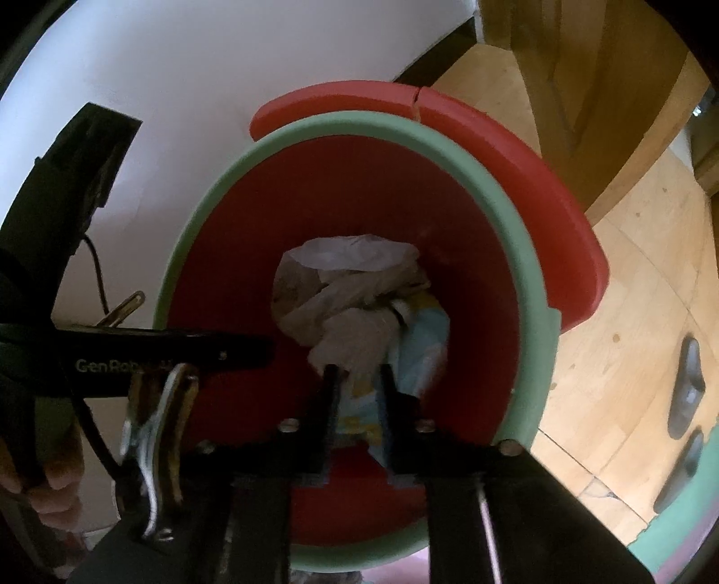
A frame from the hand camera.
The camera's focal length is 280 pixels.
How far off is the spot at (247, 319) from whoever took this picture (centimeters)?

24.3 cm

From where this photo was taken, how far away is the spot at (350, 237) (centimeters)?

22.9 cm

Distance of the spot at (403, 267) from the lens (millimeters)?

235 mm

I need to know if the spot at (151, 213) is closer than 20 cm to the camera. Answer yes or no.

no

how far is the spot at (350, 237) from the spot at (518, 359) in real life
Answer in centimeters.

17.2 cm

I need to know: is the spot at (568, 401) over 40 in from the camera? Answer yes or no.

no

